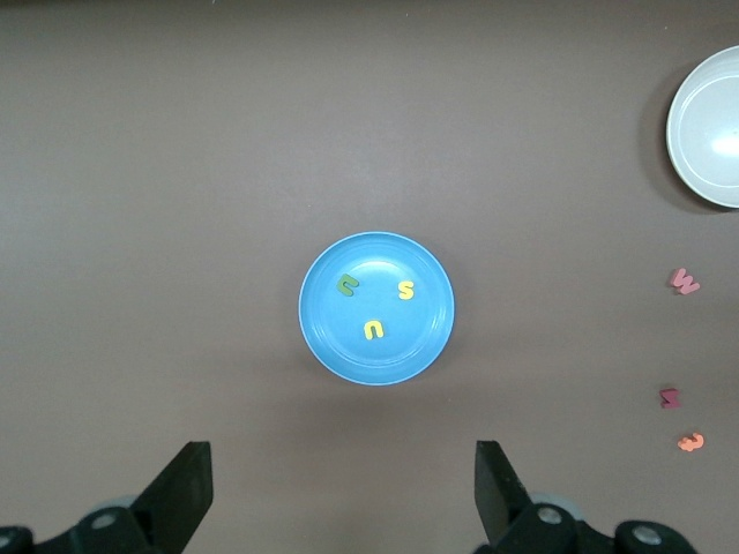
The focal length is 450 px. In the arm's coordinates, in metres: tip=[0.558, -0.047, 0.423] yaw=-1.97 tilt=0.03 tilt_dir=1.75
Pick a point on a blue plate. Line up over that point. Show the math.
Blue plate: pixel (375, 305)
Going straight down, the gripper lands at: (373, 296)
Error right in the image ≈ 0.003 m
Error up in the image ≈ -0.013 m
Image right, in the arm's axes = (cos(yaw), sin(yaw)) = (cos(-1.97), sin(-1.97)) = (-0.389, -0.921)
Image up, in the arm's axes = (-sin(yaw), cos(yaw)) = (0.921, -0.389)
Move = error right × image right + error up × image up = 0.003 × (-0.389, -0.921) + (-0.013) × (0.921, -0.389) = (-0.013, 0.002) m
New position = tip + move = (0.558, -0.047) + (-0.013, 0.002) = (0.545, -0.045) m
Length of the move = √((-0.013)² + 0.002²) = 0.013 m
Lined up before moving (within 0.02 m)? 0.013 < 0.02, so yes
